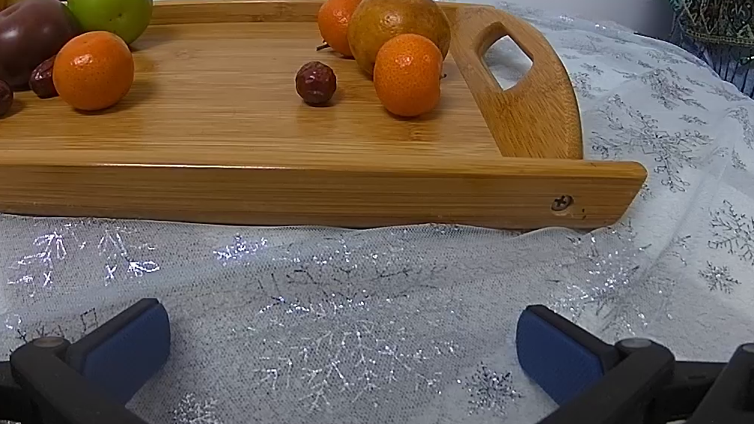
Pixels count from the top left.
1. Suppose the camera sits at the origin with axes x forward, y left, z up. Where, in centimeters, is the small mandarin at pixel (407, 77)?
(23.6, -2.6, 4.2)
